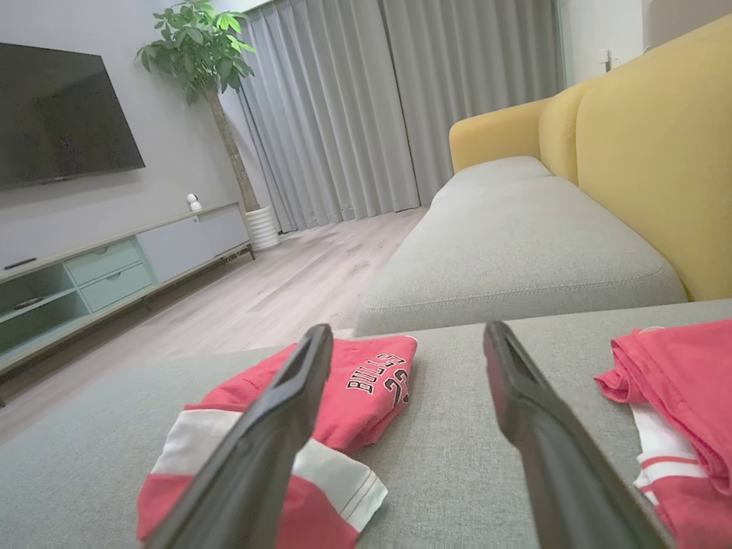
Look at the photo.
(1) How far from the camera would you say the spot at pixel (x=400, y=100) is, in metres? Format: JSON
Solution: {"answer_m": 3.588}
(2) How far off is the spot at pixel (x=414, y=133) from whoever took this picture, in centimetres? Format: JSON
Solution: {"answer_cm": 365.3}
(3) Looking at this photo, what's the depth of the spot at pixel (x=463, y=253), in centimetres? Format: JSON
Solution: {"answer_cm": 74.4}
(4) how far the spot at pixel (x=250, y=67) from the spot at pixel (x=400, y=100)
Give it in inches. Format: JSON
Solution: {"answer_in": 52.2}
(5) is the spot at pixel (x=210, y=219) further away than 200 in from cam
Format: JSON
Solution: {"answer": false}
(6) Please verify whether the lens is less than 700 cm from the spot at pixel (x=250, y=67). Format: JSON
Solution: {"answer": true}
